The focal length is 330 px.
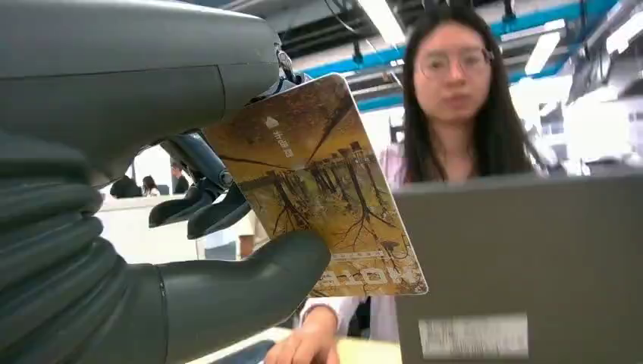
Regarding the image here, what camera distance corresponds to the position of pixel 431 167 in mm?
618

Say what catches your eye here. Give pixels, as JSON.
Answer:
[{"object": "golden-brown card", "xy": [318, 190]}]
